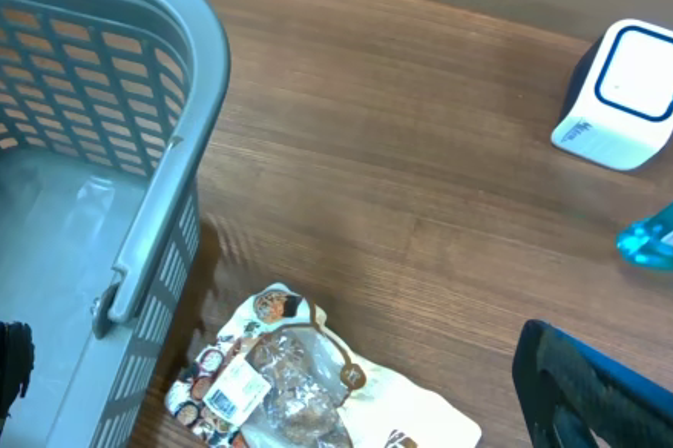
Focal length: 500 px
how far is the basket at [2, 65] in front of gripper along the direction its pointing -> 297 mm
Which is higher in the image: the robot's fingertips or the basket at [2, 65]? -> the basket at [2, 65]
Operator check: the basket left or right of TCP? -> left
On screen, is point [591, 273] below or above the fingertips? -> above
